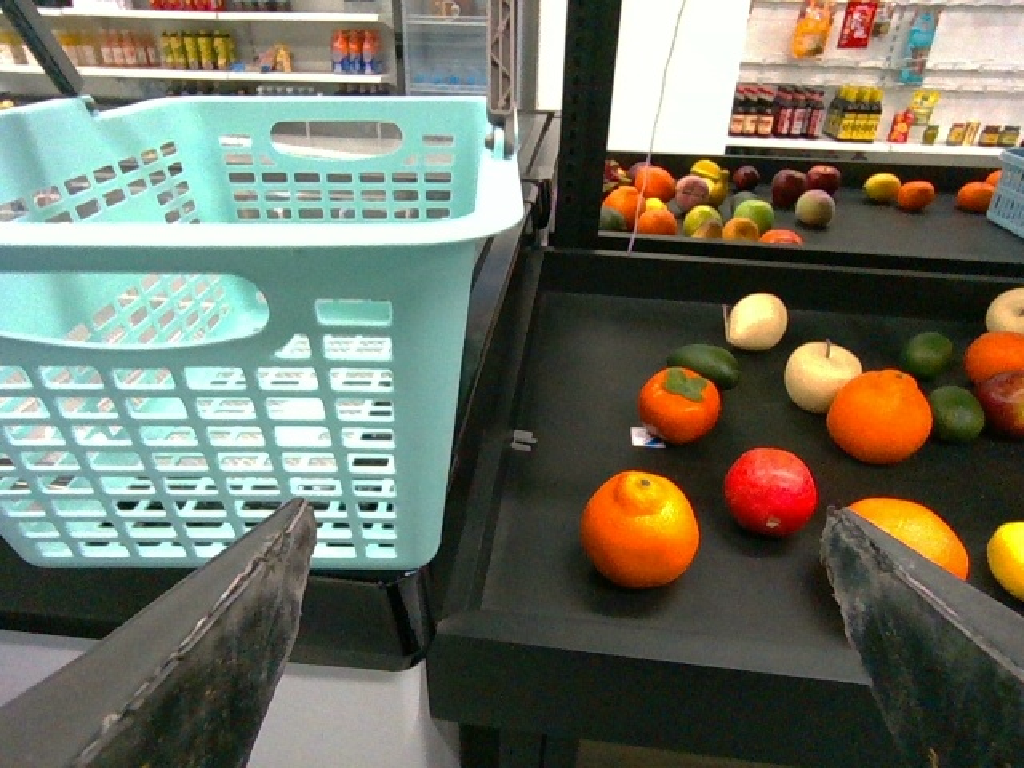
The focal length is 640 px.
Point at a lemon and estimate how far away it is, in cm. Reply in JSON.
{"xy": [1008, 540], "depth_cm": 52.5}
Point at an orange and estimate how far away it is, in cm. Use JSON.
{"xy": [637, 527], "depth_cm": 49.5}
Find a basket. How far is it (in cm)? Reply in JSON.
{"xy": [204, 375], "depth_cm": 24.7}
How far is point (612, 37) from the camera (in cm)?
104.9
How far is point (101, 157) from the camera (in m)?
0.42
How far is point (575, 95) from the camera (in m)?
1.09
